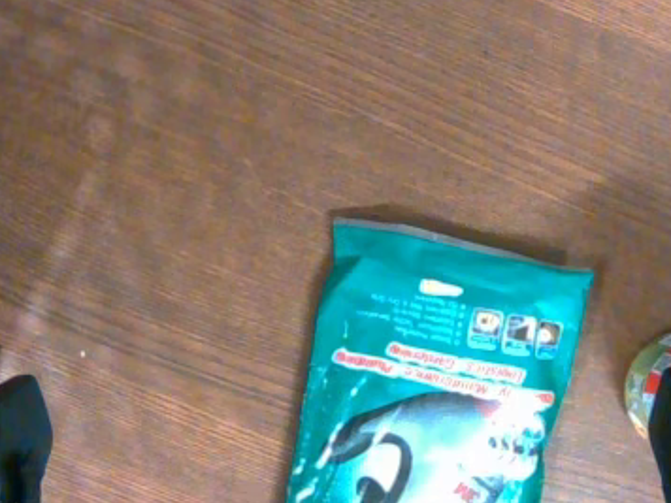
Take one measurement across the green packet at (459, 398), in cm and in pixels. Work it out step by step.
Real size ≈ 12.7 cm
Edges: (310, 370), (554, 416)
Size in pixels = √((554 - 310)² + (416 - 370)²) = 248 px
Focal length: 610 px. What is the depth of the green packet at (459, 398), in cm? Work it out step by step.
Distance from the camera = focal length · real size / size in pixels = 610 · 12.7 / 248 = 31.2 cm
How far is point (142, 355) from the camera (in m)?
0.326
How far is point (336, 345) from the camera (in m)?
0.318
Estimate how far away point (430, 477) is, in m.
0.309
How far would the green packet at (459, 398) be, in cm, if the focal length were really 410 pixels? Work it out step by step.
Distance from the camera = focal length · real size / size in pixels = 410 · 12.7 / 248 = 21.0 cm
